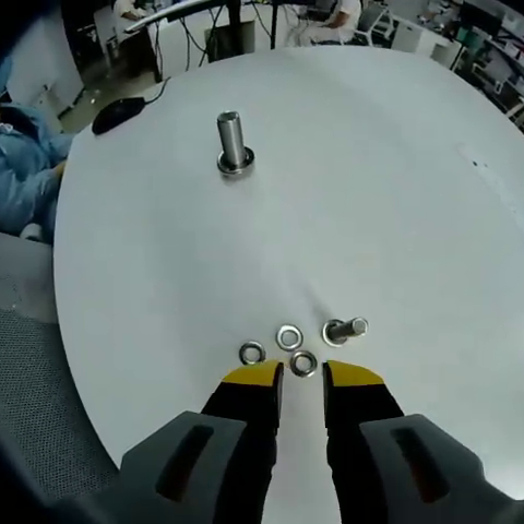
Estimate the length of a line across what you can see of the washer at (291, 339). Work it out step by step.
Real size ≈ 2.0 cm
Edge pixels: (279, 328), (299, 347)
Size in pixels = sqrt((299 - 279)^2 + (347 - 328)^2) = 28 px
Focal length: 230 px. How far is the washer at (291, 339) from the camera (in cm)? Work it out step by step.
Distance = focal length * real size / size in pixels = 230 * 2.0 / 28 = 16.4 cm
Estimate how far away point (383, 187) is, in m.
0.217
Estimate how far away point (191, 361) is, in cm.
14.9
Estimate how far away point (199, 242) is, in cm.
18.3
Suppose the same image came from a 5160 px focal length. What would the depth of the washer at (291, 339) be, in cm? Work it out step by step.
Distance = focal length * real size / size in pixels = 5160 * 2.0 / 28 = 368.6 cm
